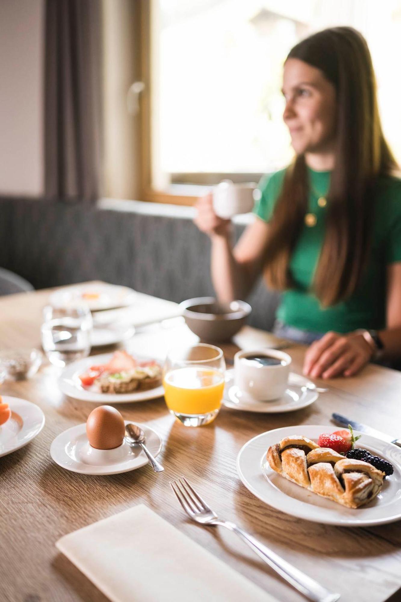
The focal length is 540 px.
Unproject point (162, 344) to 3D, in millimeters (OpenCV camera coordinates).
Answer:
(-96, 109, 1366)

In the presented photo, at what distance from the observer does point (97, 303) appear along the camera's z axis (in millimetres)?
1811

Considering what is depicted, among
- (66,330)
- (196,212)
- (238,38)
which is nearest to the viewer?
(66,330)

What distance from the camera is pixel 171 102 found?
343cm

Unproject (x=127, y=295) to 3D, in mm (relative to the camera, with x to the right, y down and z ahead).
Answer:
(-252, -18, 1868)

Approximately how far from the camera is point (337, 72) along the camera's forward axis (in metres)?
1.58

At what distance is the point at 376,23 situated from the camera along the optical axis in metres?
2.37

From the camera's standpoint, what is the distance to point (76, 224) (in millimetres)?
3271

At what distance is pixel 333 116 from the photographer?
5.36 ft

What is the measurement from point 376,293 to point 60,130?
98.1 inches

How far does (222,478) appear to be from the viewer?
0.77 m

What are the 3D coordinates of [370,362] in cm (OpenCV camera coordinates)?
(44, 16, 142)

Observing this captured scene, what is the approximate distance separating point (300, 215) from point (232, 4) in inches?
69.8

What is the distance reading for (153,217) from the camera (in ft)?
9.02

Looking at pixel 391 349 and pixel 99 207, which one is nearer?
pixel 391 349

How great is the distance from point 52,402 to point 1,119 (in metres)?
3.71

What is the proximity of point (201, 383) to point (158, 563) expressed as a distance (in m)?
0.38

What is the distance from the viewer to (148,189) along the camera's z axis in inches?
141

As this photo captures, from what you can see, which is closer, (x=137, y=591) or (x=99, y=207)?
(x=137, y=591)

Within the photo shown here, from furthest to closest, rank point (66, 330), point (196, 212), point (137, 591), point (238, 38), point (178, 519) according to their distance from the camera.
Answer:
1. point (238, 38)
2. point (196, 212)
3. point (66, 330)
4. point (178, 519)
5. point (137, 591)

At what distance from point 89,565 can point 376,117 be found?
1516 millimetres

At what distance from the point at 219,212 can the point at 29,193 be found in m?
2.93

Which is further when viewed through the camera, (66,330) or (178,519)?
(66,330)
